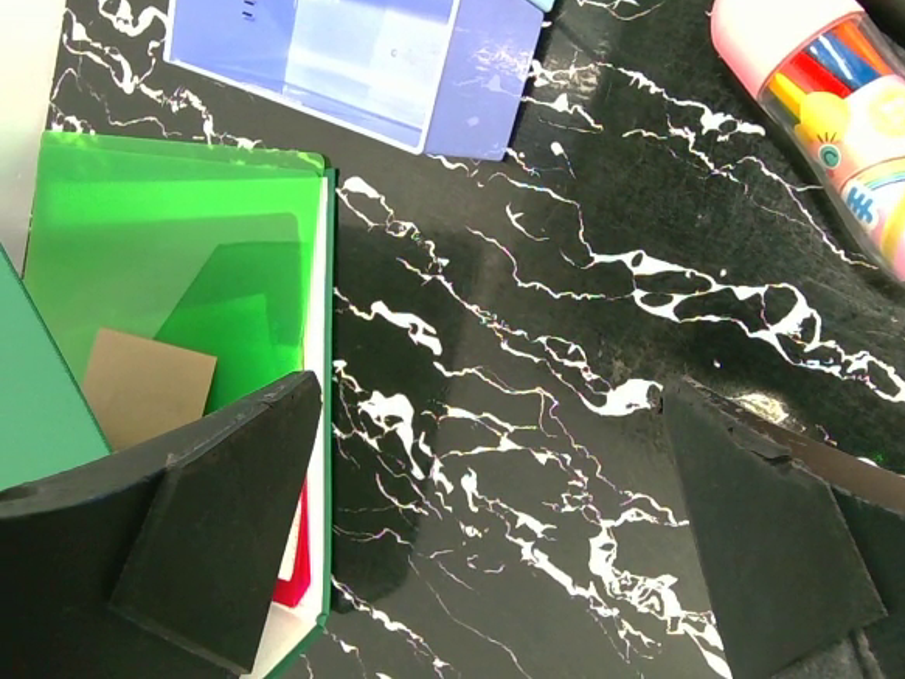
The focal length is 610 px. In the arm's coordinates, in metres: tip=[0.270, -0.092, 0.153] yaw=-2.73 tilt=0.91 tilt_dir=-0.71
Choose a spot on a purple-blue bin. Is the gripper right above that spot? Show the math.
Purple-blue bin: pixel (405, 48)
Going straight down, the gripper lands at: (647, 336)
Error right in the picture ~ -0.132 m
Error up in the picture ~ 0.144 m
Picture right, in the arm's axes = (cos(yaw), sin(yaw)) = (cos(-2.73), sin(-2.73)) = (-0.916, -0.400)
Picture up, in the arm's axes = (-sin(yaw), cos(yaw)) = (0.400, -0.916)
Move = error right * picture right + error up * picture up = -0.132 * (-0.916, -0.400) + 0.144 * (0.400, -0.916) = (0.179, -0.079) m
Target = tip + move = (0.270, -0.092) + (0.179, -0.079) = (0.449, -0.171) m
Distance to move = sqrt(0.179**2 + (-0.079)**2) = 0.196 m
Lined up (within 0.02 m)? 0.196 >= 0.02, so no
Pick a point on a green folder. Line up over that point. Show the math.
Green folder: pixel (188, 244)
Going straight down, the gripper lands at: (647, 336)
Error right in the picture ~ -0.318 m
Error up in the picture ~ 0.042 m
Picture right, in the arm's axes = (cos(yaw), sin(yaw)) = (cos(-2.73), sin(-2.73)) = (-0.916, -0.400)
Picture up, in the arm's axes = (-sin(yaw), cos(yaw)) = (0.400, -0.916)
Move = error right * picture right + error up * picture up = -0.318 * (-0.916, -0.400) + 0.042 * (0.400, -0.916) = (0.308, 0.089) m
Target = tip + move = (0.270, -0.092) + (0.308, 0.089) = (0.578, -0.003) m
Distance to move = sqrt(0.308**2 + 0.089**2) = 0.321 m
Lined up before the move (within 0.02 m)? 0.321 >= 0.02, so no
